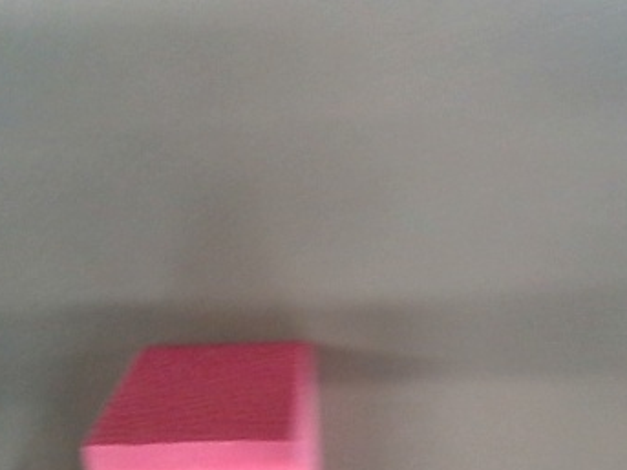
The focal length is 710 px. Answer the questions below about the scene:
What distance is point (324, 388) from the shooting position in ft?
0.855

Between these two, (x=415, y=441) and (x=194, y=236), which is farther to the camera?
(x=415, y=441)

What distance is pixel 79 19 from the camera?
225 mm

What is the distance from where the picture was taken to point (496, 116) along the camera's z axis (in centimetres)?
22.7

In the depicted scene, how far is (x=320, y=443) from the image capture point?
10.56 inches

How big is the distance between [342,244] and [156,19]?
92 mm

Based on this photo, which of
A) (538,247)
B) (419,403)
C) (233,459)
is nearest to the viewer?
(233,459)

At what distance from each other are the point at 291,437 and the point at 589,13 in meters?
0.157

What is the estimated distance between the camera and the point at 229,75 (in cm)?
22.7

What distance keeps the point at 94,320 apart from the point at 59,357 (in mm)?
20

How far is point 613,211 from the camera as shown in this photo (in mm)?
234

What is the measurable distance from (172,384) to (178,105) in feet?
0.294

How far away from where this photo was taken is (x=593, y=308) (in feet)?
0.806

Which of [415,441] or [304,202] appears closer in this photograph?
[304,202]

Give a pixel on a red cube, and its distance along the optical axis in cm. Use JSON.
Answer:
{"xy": [216, 469], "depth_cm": 20.0}

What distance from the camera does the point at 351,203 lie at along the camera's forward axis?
0.238 meters

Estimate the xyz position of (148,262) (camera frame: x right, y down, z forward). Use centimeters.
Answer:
(-5.5, 0.9, 24.8)

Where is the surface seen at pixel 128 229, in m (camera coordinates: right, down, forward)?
(-0.061, -0.002, 0.244)
